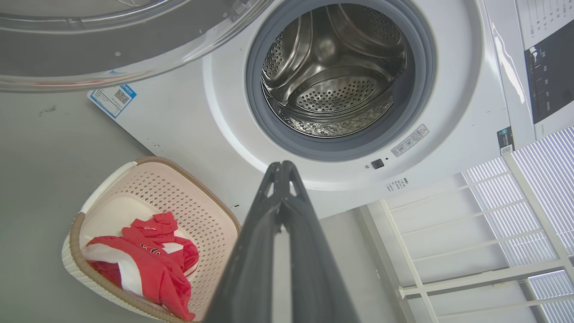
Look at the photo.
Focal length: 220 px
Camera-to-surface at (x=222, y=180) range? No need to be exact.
Somewhere near 59 cm.
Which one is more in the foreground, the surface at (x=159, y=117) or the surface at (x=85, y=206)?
The surface at (x=85, y=206) is closer.
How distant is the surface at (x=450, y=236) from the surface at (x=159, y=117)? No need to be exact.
About 190 cm apart.
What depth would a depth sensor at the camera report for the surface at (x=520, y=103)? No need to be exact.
I'd say 37 cm.
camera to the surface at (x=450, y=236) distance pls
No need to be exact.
Roughly 152 cm from the viewpoint.
